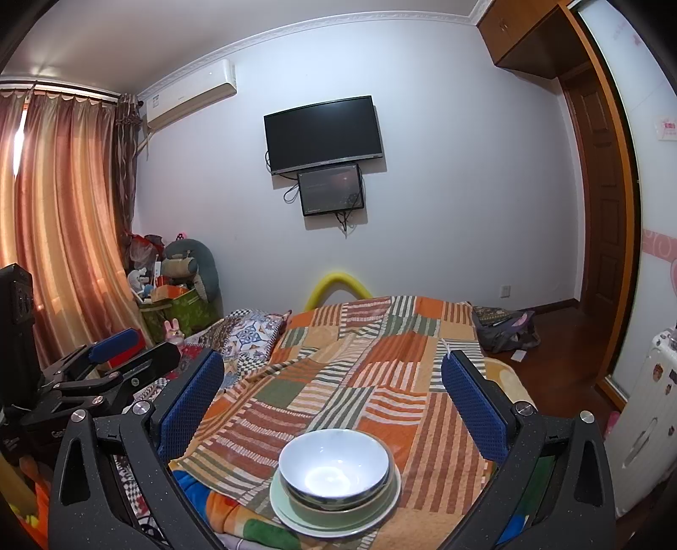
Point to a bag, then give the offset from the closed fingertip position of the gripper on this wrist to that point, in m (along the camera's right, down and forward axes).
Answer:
(504, 326), offset (1.056, 0.240, 1.204)

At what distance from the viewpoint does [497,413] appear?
0.229ft

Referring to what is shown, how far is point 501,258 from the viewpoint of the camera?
1592mm

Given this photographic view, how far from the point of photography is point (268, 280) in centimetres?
183.0

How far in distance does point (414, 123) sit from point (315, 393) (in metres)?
1.652

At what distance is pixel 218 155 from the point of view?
162.7cm

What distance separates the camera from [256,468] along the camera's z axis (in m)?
0.374

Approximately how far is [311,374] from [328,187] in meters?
1.206

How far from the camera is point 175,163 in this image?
166.8 cm

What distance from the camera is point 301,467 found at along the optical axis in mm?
275

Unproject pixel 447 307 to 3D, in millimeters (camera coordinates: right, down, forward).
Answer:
(440, 100, 921)

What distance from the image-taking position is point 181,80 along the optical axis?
4.423 ft

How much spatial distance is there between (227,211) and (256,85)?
3.230 ft

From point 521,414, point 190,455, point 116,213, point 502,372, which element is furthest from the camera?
point 116,213

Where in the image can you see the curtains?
[64, 220]

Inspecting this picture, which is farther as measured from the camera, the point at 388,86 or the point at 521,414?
the point at 388,86

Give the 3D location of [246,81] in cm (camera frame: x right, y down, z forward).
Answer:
(-63.0, -148.7, 144.6)

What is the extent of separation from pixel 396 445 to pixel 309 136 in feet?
5.358

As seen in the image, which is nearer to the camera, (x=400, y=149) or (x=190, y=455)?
(x=190, y=455)
